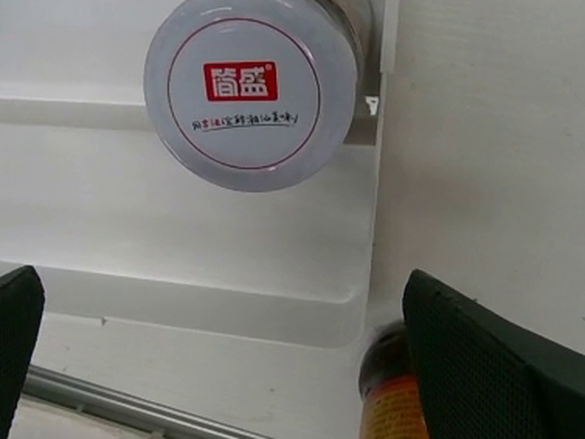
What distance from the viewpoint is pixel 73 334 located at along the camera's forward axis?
373mm

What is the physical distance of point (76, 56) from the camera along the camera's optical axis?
0.28m

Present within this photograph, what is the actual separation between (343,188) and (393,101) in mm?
46

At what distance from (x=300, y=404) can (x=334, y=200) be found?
14.1 centimetres

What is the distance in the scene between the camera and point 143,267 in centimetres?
33.1

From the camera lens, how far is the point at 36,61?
28.1 centimetres

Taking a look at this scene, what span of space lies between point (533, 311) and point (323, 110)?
18.7 centimetres

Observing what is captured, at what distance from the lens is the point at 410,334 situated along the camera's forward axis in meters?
0.14

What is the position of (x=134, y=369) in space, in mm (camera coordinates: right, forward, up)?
(-100, 378, -95)

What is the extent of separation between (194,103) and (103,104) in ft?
0.43

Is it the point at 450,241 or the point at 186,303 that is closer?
the point at 450,241

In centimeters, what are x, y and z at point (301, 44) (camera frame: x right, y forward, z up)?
(0.2, 16.2, 4.7)

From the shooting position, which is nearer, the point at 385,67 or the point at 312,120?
the point at 312,120

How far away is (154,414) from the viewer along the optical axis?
398 mm

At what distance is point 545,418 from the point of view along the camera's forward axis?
0.263 feet

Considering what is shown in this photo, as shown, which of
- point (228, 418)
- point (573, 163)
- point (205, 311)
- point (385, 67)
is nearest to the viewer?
point (385, 67)

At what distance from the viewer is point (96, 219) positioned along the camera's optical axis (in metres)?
0.32

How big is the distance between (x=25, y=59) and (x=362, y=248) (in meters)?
0.19

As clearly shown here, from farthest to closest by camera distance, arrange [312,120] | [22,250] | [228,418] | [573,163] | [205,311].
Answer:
1. [228,418]
2. [22,250]
3. [205,311]
4. [573,163]
5. [312,120]

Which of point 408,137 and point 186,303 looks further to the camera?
point 186,303

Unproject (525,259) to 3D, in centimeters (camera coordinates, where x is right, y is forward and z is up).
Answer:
(10.8, 29.1, -1.9)

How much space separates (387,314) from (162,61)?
0.20 meters

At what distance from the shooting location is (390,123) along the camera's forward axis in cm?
27.2
